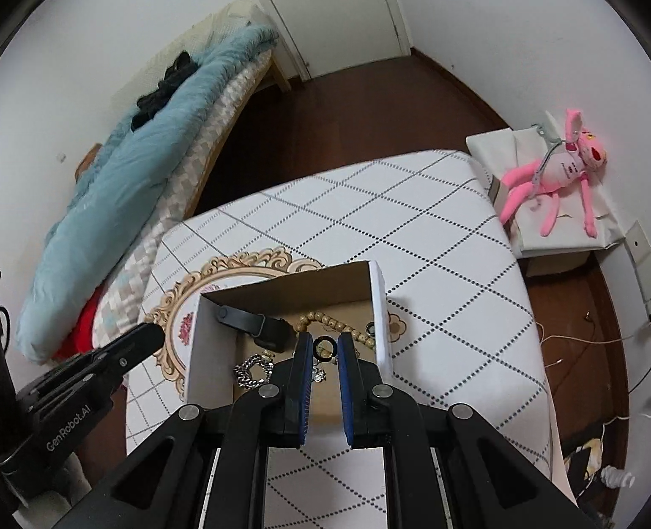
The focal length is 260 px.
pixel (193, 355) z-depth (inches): 8.5
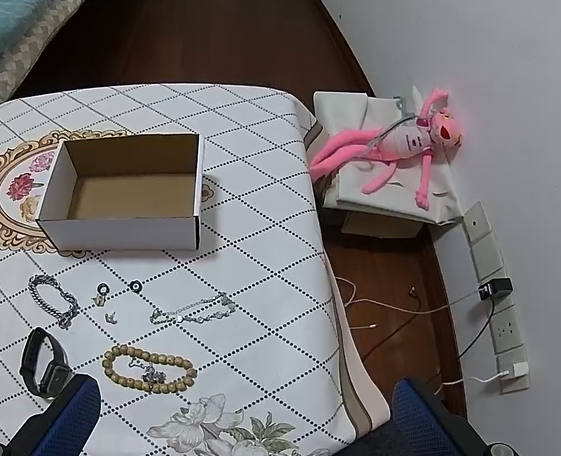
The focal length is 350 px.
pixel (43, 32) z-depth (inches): 26.0
